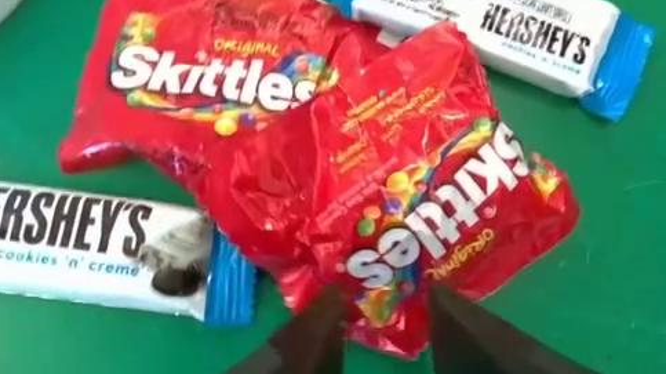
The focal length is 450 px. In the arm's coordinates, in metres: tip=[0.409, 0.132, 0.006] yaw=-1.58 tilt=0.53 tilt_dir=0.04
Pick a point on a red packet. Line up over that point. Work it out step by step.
Red packet: pixel (382, 198)
Spot straight below the gripper: (391, 306)
Gap right in the picture ≈ -0.002 m
Gap up in the picture ≈ 0.025 m
Picture right, in the arm's axes = (cos(yaw), sin(yaw)) = (cos(-1.58), sin(-1.58)) = (-0.009, -1.000)
Picture up, in the arm's axes = (-sin(yaw), cos(yaw)) = (1.000, -0.009)
Move = gap right × picture right + gap up × picture up = -0.002 × (-0.009, -1.000) + 0.025 × (1.000, -0.009) = (0.025, 0.002) m
New position = tip + move = (0.409, 0.132) + (0.025, 0.002) = (0.434, 0.134) m
Length of the move = √(0.025² + 0.002²) = 0.025 m
Lined up before moving (within 0.02 m)? 0.025 ≥ 0.02, so no
